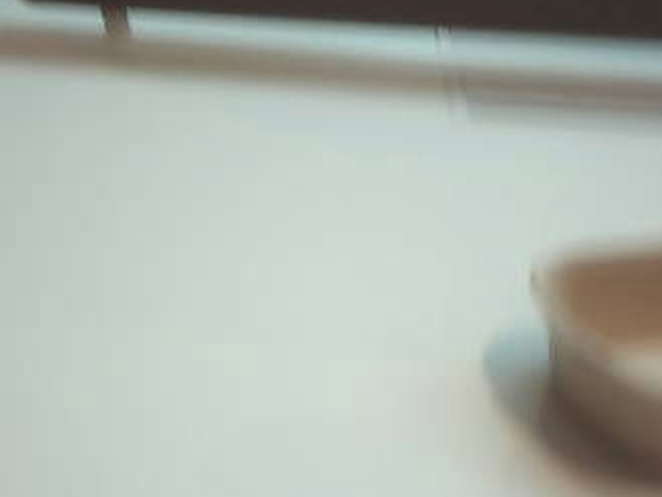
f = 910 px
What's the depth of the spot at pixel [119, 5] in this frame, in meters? Maybe 0.836 meters.
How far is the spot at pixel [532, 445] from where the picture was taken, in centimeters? I'd estimate 38.2 centimeters.
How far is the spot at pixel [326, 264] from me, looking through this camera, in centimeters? Maybe 50.6 centimeters.
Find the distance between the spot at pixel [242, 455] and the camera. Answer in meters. 0.366 meters or so.
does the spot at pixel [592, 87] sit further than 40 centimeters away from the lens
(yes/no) yes
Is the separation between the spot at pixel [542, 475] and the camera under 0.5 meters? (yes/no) yes
